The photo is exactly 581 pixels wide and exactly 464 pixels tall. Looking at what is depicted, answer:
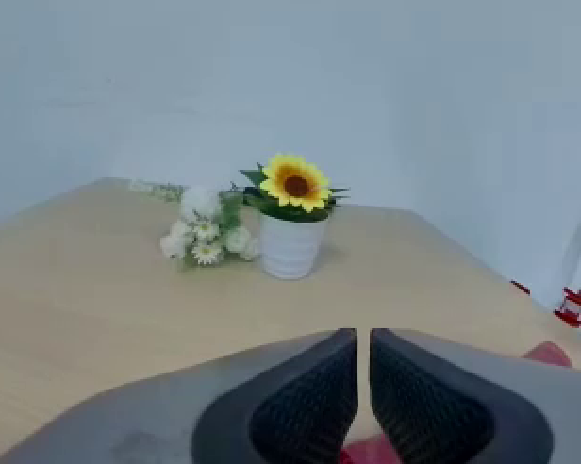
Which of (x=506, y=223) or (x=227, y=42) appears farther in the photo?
(x=506, y=223)

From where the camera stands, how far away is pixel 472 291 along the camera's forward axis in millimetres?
431

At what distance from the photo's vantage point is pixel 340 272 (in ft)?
1.557

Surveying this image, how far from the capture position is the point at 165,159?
32.98 inches

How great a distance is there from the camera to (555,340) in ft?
0.958

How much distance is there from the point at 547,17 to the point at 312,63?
3.271ft

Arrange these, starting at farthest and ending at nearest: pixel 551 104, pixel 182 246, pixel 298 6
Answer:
1. pixel 551 104
2. pixel 298 6
3. pixel 182 246

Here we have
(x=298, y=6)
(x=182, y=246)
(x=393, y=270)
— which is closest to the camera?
(x=182, y=246)

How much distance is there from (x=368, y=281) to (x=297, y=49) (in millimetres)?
677

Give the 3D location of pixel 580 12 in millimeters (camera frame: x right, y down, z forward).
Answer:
(1204, -933, 593)

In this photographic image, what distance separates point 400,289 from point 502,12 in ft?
3.456

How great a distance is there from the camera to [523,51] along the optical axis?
694 mm

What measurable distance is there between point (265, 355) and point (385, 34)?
0.927m

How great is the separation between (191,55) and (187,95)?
0.377ft

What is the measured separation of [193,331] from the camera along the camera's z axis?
1.033 feet

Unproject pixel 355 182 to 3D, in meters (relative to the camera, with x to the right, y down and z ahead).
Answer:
(0.204, -0.158, 0.878)

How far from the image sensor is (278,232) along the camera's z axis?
1.311 ft

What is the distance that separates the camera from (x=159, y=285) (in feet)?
1.258

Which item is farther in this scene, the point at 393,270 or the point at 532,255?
the point at 532,255

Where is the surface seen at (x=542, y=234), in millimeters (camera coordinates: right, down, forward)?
(1124, 50, 983)

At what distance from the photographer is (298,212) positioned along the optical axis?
0.379 meters

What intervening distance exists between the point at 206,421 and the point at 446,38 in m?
1.053
